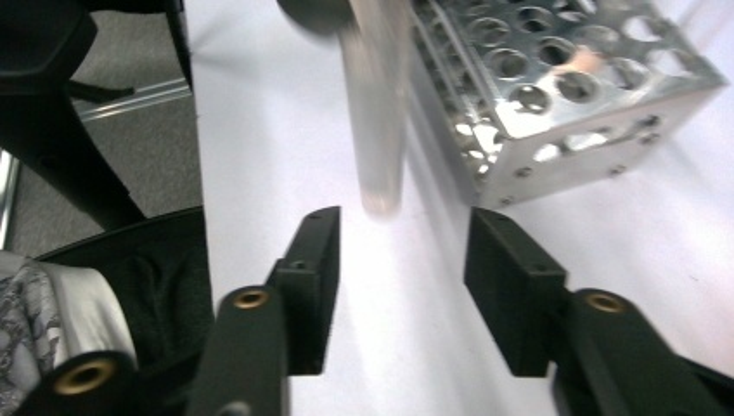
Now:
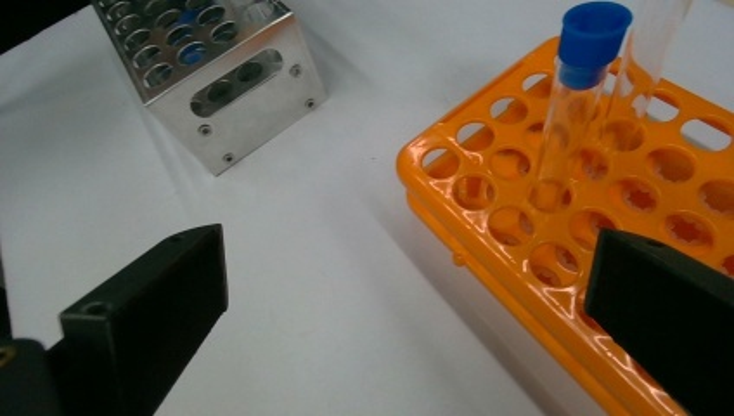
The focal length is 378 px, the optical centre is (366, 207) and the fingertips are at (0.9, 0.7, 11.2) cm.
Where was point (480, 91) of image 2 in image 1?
out of view
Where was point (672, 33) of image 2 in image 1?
out of view
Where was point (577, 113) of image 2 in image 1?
out of view
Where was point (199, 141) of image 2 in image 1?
[506, 180]
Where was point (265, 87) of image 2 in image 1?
[611, 148]
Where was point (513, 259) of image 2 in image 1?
out of view
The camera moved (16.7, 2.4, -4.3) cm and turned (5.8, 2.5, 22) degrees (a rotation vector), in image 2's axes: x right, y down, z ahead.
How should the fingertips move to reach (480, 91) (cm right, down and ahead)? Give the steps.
Same point in image 1: out of view, so can't triangulate
Depth by eye ~ 19.5 cm
Right of the camera = (x - centre x) * depth / focal length = (480 - 366) * 19.5 / 378 = 5.9 cm
Down from the camera = (y - centre y) * depth / focal length = (91 - 207) * 19.5 / 378 = -6.0 cm
From the fingertips = (right, down, depth) - fingertips = (5.9, -6.0, 19.5) - (0.9, 0.7, 11.2) = (5.0, -6.7, 8.3) cm
Between the fingers? no
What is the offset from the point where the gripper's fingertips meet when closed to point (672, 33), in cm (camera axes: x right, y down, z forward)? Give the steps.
Same point in image 1: out of view, so can't triangulate
Depth by eye ~ 13.0 cm
Right of the camera = (x - centre x) * depth / focal length = (672 - 366) * 13.0 / 378 = 10.5 cm
Down from the camera = (y - centre y) * depth / focal length = (33 - 207) * 13.0 / 378 = -6.0 cm
From the fingertips = (right, down, depth) - fingertips = (10.5, -6.0, 13.0) - (0.9, 0.7, 11.2) = (9.6, -6.7, 1.8) cm
Between the fingers? no
